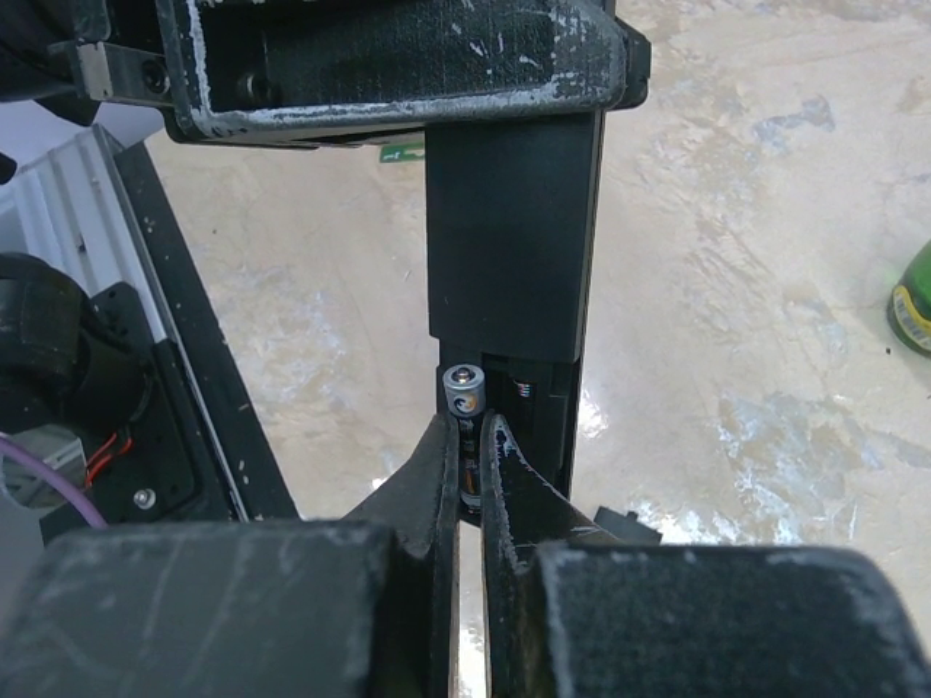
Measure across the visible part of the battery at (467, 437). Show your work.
Real size ≈ 3.6 cm
Edges: (462, 365), (473, 511)
Size in pixels = √((473 − 462)² + (511 − 365)²) = 146 px
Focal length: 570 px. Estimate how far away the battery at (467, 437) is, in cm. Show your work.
Depth = focal length × real size ÷ size in pixels = 570 × 3.6 ÷ 146 = 14.1 cm
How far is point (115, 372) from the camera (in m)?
0.38
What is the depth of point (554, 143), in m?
0.11
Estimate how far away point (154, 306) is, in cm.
45.2
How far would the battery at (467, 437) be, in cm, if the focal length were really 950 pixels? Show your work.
Depth = focal length × real size ÷ size in pixels = 950 × 3.6 ÷ 146 = 23.4 cm
